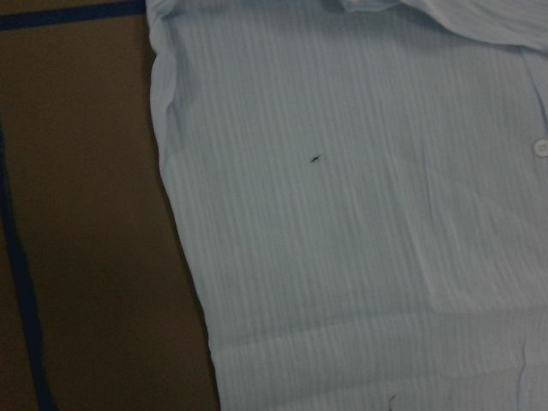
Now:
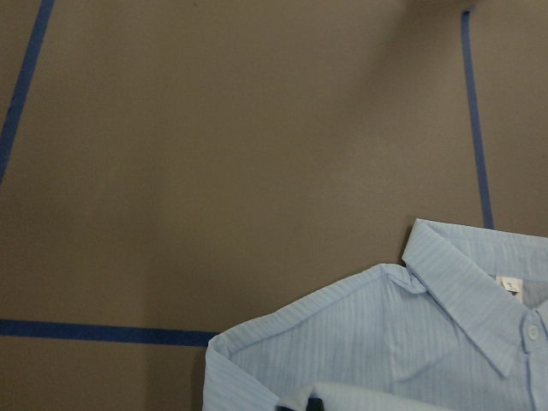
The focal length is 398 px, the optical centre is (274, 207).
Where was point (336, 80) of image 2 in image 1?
out of view
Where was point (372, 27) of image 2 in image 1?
out of view
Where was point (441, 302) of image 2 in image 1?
out of view
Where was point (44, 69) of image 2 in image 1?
out of view
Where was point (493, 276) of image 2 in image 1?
out of view
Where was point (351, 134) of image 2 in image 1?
out of view
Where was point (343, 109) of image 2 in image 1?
out of view
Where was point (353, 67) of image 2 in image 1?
out of view
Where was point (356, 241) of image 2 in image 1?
out of view
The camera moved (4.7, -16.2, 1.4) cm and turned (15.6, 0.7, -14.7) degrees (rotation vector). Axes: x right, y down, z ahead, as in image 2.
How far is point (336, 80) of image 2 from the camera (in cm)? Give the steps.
Match in image 1: out of view, so can't triangulate
Depth by eye: about 36.7 cm
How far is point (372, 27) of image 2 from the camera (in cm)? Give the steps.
Match in image 1: out of view, so can't triangulate
Depth by eye: about 39.4 cm
